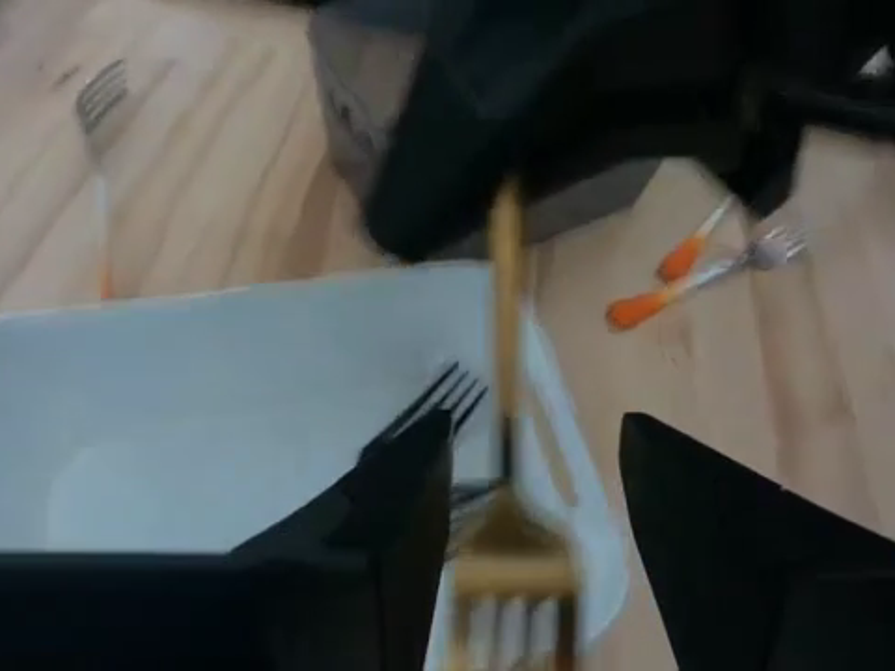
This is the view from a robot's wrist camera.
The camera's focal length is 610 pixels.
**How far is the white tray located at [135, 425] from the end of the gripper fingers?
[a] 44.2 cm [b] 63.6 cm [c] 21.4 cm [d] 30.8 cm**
[c]

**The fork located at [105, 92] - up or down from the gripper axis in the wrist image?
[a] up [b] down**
[a]

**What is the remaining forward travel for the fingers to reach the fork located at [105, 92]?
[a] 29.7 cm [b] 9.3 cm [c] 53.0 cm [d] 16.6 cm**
[a]

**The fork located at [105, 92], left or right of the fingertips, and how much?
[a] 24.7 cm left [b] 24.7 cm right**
[a]

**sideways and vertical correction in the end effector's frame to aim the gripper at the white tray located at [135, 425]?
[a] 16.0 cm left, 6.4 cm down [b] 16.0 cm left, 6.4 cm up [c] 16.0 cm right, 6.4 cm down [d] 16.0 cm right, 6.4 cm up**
[a]

